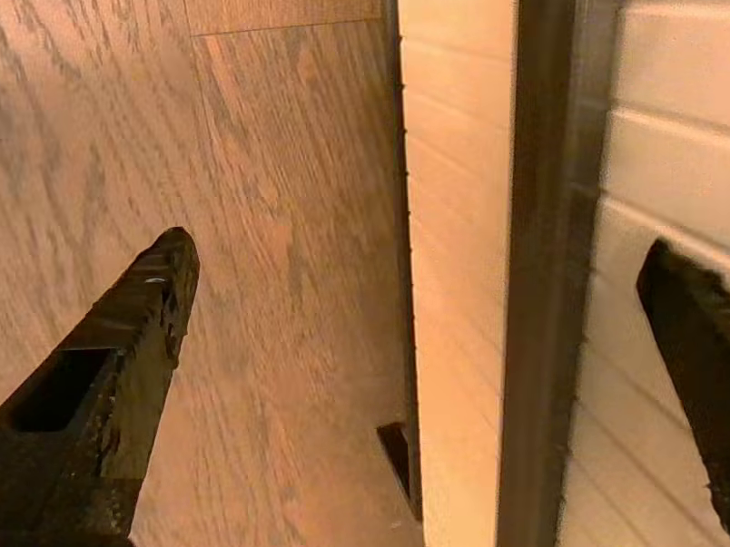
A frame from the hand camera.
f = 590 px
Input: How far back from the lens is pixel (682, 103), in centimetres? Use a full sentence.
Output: From the lens, pixel (682, 103) is about 11.7cm away.
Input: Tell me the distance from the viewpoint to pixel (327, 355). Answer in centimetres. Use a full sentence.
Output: Pixel (327, 355) has a depth from the camera of 48.6cm.
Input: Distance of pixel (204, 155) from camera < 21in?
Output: yes
